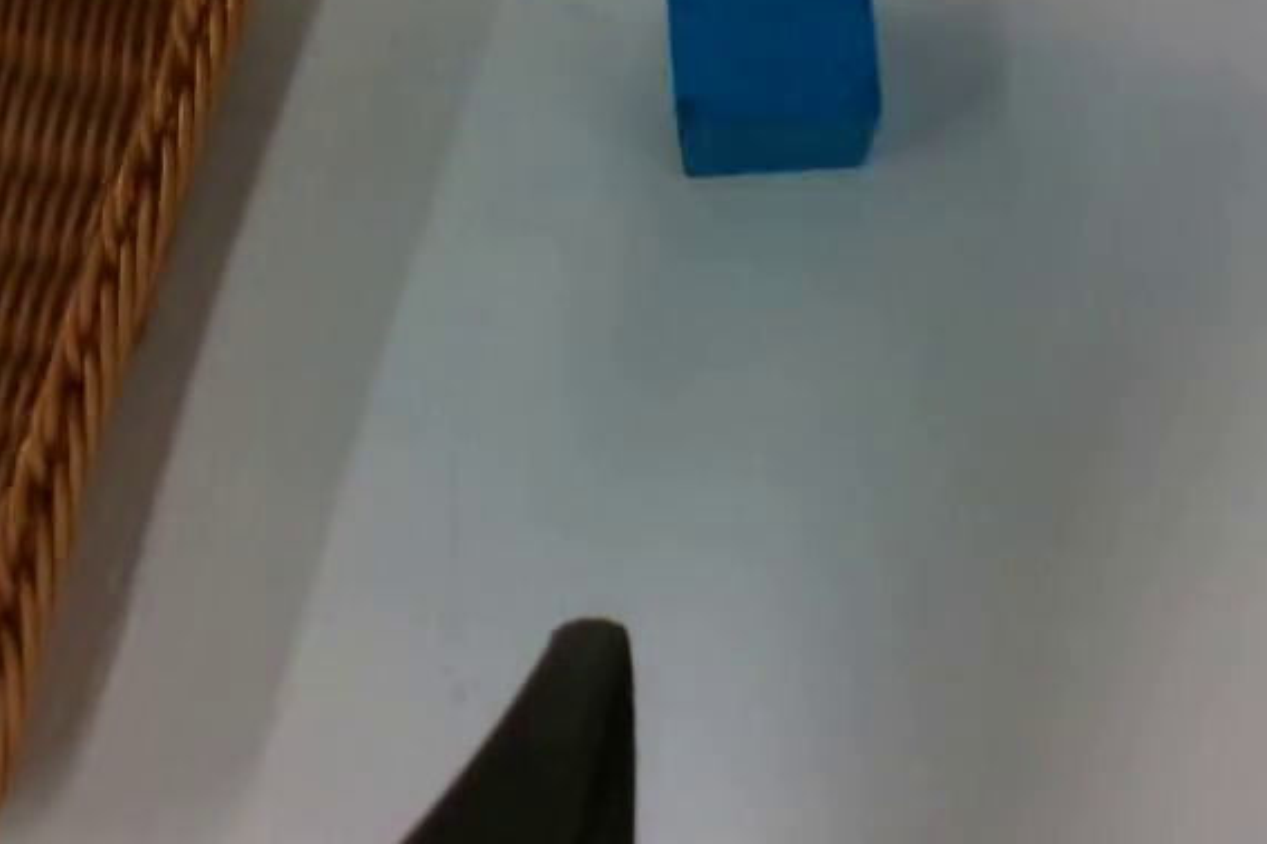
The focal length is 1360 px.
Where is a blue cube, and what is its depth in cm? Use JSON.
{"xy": [772, 1], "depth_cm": 33.8}
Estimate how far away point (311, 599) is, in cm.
36.4
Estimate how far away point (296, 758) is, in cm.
35.7
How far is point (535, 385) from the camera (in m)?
0.372
